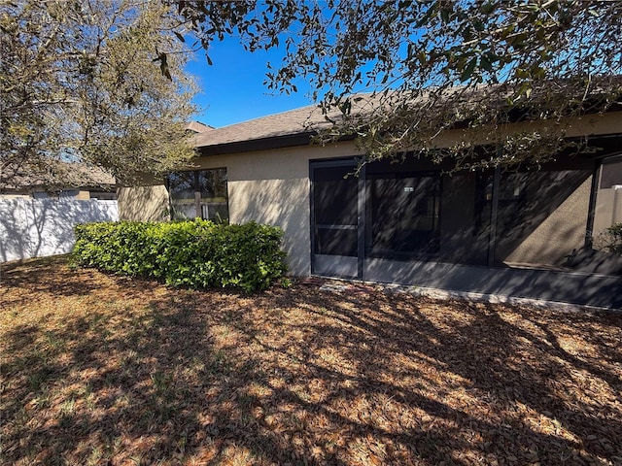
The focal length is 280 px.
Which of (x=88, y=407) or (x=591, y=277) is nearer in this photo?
(x=88, y=407)

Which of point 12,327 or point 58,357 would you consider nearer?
point 58,357

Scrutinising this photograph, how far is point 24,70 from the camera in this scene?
11.7ft

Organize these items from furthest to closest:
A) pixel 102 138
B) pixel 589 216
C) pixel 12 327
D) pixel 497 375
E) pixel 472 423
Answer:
pixel 589 216 > pixel 102 138 > pixel 12 327 > pixel 497 375 > pixel 472 423

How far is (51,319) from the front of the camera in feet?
14.2

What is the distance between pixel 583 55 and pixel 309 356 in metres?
4.35

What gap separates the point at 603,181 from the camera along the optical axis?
629 centimetres

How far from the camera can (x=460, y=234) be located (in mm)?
6734

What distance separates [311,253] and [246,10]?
4.53 meters

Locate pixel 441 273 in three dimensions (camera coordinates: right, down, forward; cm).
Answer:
(248, 76, 527)

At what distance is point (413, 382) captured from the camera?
9.07 feet

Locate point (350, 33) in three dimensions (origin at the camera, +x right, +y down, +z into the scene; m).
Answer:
(0.41, -2.10, 2.93)

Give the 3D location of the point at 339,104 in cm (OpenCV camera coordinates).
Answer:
(31, -140, 303)

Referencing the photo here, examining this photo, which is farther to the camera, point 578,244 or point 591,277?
point 578,244

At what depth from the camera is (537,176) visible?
6.71 m

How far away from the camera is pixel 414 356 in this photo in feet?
10.6

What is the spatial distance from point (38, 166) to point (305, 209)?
5.05 metres

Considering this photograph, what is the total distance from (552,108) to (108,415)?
526 centimetres

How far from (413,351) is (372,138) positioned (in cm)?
252

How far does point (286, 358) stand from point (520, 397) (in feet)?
7.48

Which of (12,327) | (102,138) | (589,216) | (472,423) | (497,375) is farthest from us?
(589,216)

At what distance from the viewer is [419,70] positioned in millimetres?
2725

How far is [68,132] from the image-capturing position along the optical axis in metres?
4.93
